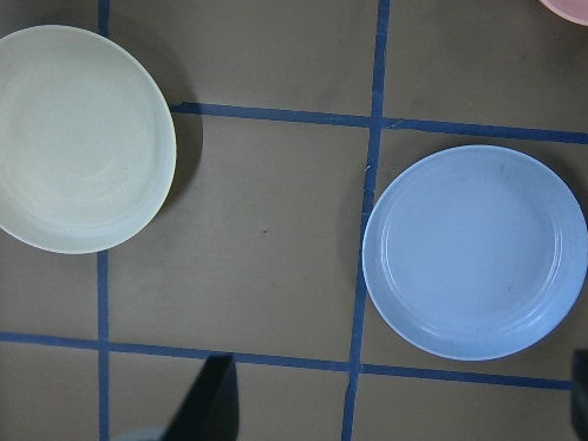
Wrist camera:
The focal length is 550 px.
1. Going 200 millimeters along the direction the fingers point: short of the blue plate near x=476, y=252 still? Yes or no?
yes
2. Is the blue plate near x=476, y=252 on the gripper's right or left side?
right
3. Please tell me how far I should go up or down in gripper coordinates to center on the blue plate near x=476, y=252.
60 millimeters down
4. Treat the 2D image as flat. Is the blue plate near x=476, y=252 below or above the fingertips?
above
